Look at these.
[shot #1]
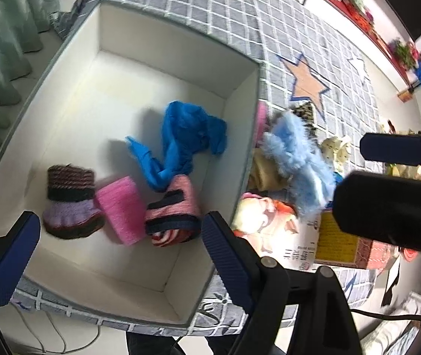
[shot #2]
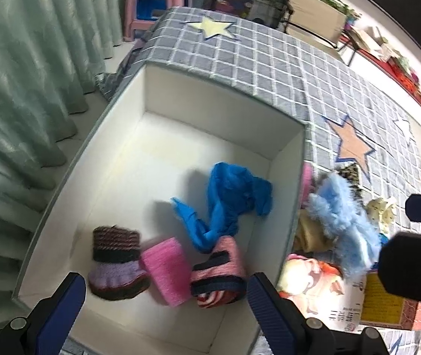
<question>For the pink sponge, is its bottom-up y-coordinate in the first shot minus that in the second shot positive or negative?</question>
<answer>positive</answer>
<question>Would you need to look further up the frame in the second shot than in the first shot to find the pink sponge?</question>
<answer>no</answer>
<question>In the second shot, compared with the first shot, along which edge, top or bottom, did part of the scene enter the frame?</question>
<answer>top</answer>
